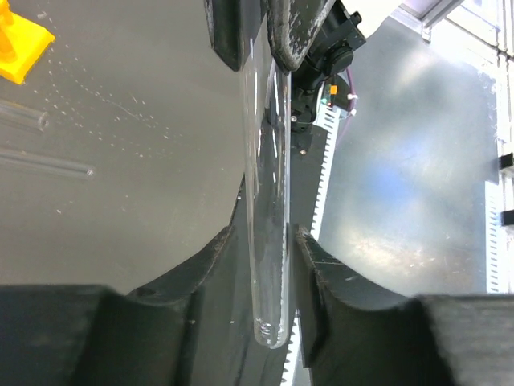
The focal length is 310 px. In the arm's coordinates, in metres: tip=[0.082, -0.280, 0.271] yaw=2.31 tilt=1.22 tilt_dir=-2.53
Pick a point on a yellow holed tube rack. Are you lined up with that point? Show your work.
Yellow holed tube rack: at (24, 39)
Where the gripper would land if lowered straight down: (263, 233)
Error right in the picture ≈ -0.221 m
Error up in the picture ≈ 0.259 m
Picture right, in the arm's axes = (cos(yaw), sin(yaw)) = (cos(2.31), sin(2.31)) = (-0.674, 0.739)
Picture up, in the arm's axes = (-sin(yaw), cos(yaw)) = (-0.739, -0.674)
Move = error right * picture right + error up * picture up = -0.221 * (-0.674, 0.739) + 0.259 * (-0.739, -0.674) = (-0.042, -0.338) m
Goal = tip + move = (0.082, -0.280) + (-0.042, -0.338) = (0.040, -0.618) m
Distance to move = sqrt((-0.042)^2 + (-0.338)^2) = 0.341 m
Lined up (within 0.02 m)? 0.341 >= 0.02, so no
